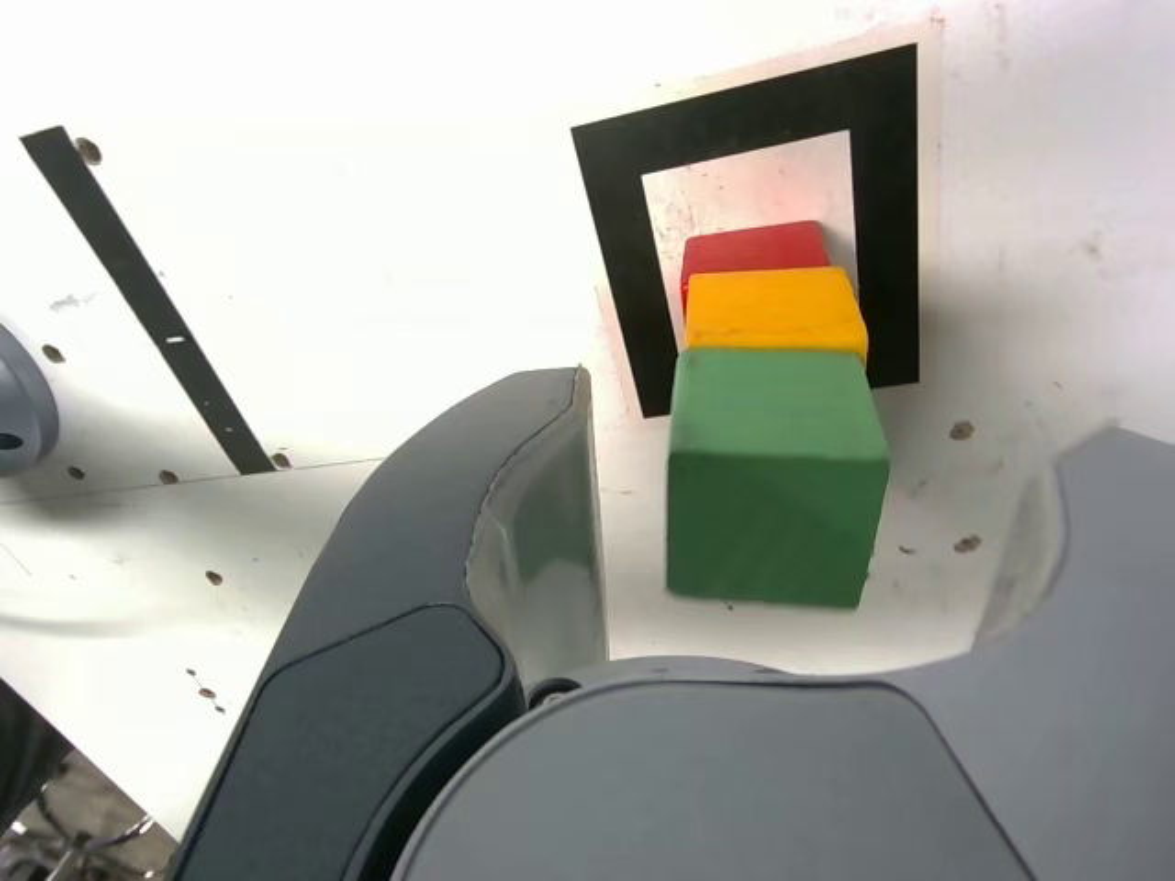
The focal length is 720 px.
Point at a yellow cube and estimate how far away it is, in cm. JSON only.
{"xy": [801, 311], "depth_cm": 17.2}
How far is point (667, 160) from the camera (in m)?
0.218
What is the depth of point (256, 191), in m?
0.245
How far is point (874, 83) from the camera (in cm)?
19.7
